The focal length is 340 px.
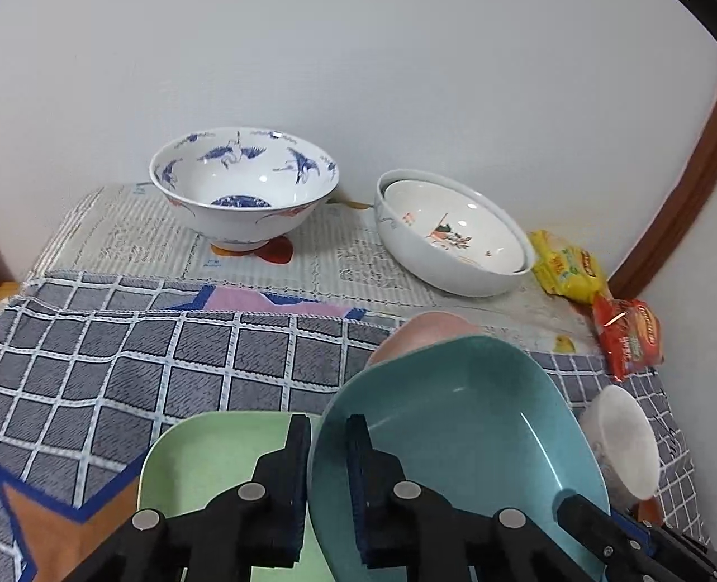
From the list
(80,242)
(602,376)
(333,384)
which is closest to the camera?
(333,384)

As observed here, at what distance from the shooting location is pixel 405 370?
144 millimetres

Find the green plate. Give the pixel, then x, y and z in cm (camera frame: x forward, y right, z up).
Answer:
[209, 475], at (17.1, -8.9, -11.0)

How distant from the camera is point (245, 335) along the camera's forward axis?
24.0 cm

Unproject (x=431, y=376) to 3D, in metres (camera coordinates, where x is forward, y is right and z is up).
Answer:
(0.153, 0.034, -0.039)

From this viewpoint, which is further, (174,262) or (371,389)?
(174,262)

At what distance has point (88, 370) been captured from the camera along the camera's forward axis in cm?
18.5

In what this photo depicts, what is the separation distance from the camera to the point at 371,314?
29.8 centimetres

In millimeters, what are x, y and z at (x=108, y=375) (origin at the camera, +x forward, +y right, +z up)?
(181, -167, -52)

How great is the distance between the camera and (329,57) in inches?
12.85

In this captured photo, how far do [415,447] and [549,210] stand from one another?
52.0 cm

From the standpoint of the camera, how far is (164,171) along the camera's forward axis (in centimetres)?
28.0

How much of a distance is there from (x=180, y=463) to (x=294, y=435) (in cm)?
12.8

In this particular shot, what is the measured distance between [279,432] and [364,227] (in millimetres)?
286

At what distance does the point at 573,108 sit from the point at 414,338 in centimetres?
43.0

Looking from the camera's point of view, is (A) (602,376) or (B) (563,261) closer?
(A) (602,376)

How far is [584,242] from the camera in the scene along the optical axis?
1.850 feet

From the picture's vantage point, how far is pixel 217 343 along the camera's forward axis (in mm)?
229
